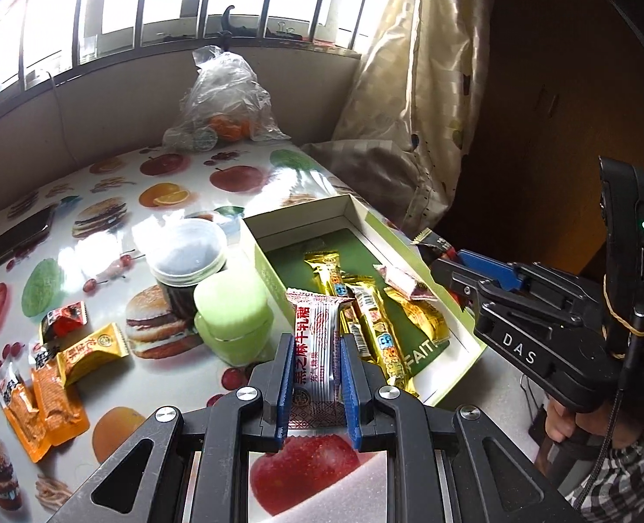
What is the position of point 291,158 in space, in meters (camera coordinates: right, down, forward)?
(-0.054, -0.187, 0.456)

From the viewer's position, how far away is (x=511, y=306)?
0.11m

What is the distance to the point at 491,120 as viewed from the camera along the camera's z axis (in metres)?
0.56

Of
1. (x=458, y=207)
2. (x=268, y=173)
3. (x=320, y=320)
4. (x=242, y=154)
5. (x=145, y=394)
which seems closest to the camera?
(x=320, y=320)

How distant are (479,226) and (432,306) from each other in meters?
0.67

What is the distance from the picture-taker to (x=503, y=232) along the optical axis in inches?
27.10

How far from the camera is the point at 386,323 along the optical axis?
22.6cm

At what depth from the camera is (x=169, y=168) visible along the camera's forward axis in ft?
1.26

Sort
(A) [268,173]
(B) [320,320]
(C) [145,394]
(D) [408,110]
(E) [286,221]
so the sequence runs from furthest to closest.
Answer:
(D) [408,110]
(A) [268,173]
(E) [286,221]
(C) [145,394]
(B) [320,320]

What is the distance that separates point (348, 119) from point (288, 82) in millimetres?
199

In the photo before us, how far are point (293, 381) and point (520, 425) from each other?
0.868 feet

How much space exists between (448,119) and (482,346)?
1.866ft

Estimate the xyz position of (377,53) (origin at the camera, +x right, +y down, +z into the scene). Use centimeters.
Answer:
(15.4, -57.0, 55.6)

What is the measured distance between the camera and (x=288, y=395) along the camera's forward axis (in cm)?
8.3

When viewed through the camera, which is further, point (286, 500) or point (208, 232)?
point (208, 232)

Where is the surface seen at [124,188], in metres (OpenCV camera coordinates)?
(-0.311, -0.120, 0.328)

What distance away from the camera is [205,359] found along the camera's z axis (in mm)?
196

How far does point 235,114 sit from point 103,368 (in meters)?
0.43

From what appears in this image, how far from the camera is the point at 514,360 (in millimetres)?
94

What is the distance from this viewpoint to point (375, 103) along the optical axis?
0.65m

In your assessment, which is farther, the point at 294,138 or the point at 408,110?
the point at 294,138

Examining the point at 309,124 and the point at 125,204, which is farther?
the point at 309,124
